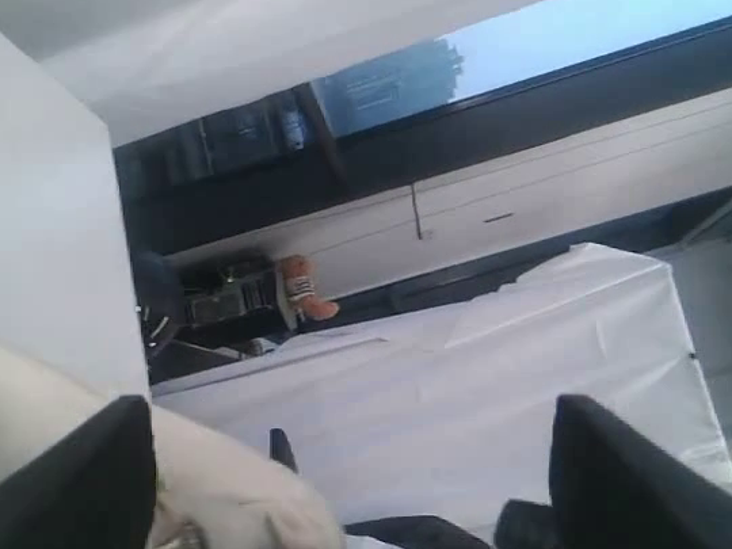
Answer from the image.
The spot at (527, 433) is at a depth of 185 cm.
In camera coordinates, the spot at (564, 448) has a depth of 11 cm.
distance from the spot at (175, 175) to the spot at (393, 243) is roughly 81 cm
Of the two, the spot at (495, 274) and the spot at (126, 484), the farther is the spot at (495, 274).
